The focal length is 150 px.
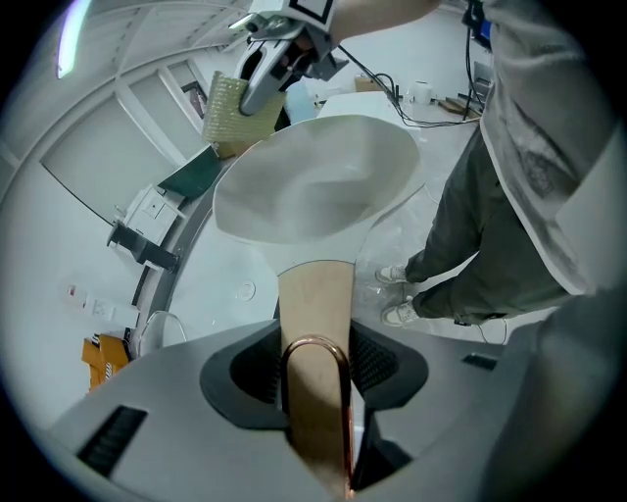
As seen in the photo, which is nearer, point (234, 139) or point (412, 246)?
point (234, 139)

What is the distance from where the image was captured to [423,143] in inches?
55.16

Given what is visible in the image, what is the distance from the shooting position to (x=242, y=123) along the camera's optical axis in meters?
0.16

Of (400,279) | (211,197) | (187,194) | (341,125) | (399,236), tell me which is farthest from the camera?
(187,194)

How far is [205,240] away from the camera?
0.34 metres

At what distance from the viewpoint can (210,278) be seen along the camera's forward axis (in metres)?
0.28

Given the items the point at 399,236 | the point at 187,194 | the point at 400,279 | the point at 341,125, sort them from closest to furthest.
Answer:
the point at 341,125, the point at 400,279, the point at 399,236, the point at 187,194

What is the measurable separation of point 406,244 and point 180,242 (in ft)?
3.97

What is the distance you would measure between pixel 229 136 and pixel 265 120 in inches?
2.43

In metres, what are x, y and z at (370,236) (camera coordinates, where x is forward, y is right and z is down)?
(1.035, 0.427, -0.076)

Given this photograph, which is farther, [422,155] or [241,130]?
[422,155]

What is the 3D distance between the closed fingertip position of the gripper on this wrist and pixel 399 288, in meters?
0.94

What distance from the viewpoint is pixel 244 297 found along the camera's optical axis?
24.5 centimetres

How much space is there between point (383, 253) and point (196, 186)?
116.22 inches

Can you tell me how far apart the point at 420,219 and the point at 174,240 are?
312.6 cm

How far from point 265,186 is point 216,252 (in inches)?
7.69

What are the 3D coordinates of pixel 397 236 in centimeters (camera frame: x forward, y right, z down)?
(99.0, 61.9, -7.6)

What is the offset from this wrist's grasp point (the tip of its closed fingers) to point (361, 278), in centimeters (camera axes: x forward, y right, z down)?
(81.0, 31.4, 15.3)

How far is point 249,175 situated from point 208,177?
113.04 inches

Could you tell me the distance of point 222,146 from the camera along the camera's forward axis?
96.03 inches

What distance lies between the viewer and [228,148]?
8.149 ft

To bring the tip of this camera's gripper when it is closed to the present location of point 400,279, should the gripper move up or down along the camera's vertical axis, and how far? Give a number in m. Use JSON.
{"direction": "down", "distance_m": 0.142}

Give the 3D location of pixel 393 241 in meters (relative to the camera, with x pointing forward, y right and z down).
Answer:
(0.980, 0.579, -0.040)

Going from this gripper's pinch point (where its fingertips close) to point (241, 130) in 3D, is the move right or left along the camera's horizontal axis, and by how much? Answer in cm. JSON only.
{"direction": "left", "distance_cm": 11.0}

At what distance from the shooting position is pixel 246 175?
24.1cm

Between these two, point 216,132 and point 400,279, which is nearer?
point 216,132

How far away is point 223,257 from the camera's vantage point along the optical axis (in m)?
0.30
